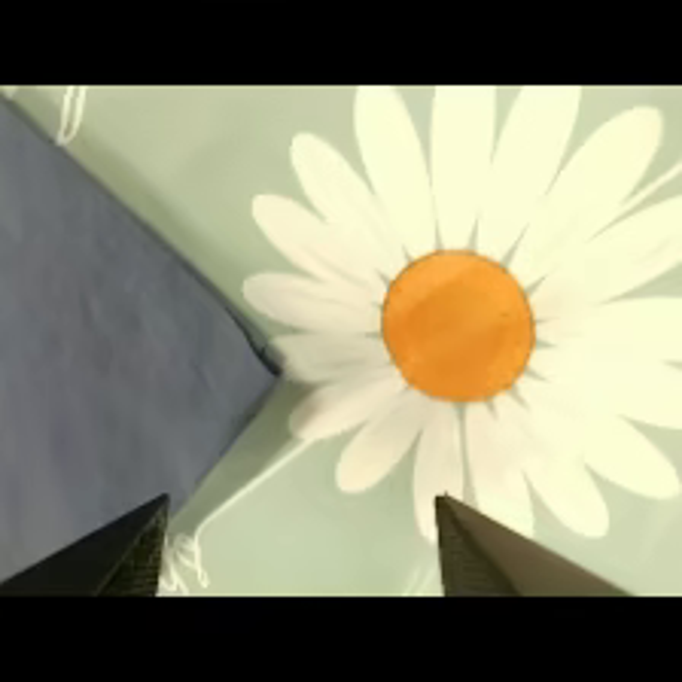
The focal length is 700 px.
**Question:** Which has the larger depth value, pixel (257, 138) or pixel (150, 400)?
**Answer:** pixel (150, 400)

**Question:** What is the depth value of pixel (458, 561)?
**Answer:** ~17.6 centimetres

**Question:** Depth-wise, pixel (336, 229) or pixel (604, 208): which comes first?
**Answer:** pixel (604, 208)

